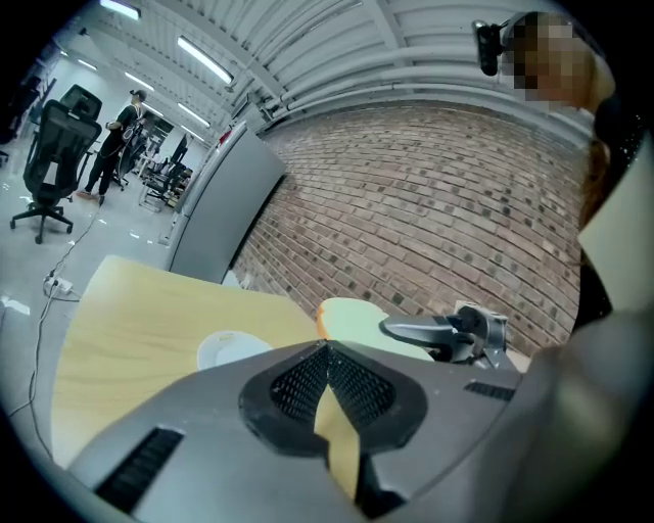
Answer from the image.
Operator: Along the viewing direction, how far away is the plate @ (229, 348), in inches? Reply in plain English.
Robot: The distance between the lens and the plate @ (229, 348) is 9.1 in.
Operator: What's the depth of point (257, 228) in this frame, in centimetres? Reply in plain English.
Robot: The z-distance from the camera to point (257, 228) is 139.5 cm.
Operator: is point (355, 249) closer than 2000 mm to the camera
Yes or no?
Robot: Yes.
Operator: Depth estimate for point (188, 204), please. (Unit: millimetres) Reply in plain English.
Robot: In this image, the depth of point (188, 204) is roughly 920 mm.
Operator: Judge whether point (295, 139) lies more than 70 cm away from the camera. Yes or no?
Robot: Yes.
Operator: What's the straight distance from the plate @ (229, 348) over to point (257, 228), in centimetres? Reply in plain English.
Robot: A string stretched from the plate @ (229, 348) to point (257, 228) would measure 135.5 cm.
